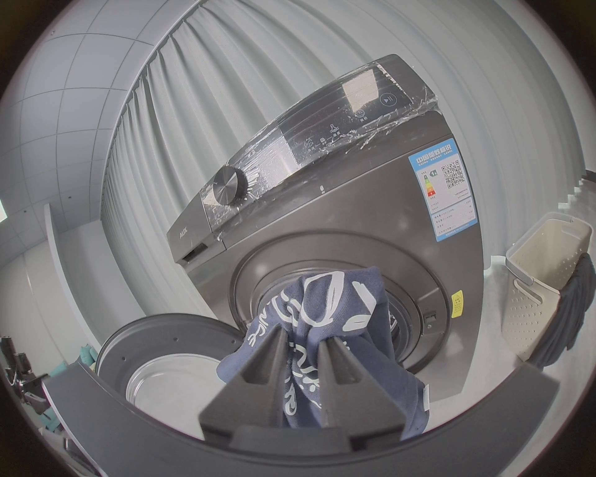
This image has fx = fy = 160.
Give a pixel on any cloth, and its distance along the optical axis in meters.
column 347, row 298, 0.074 metres
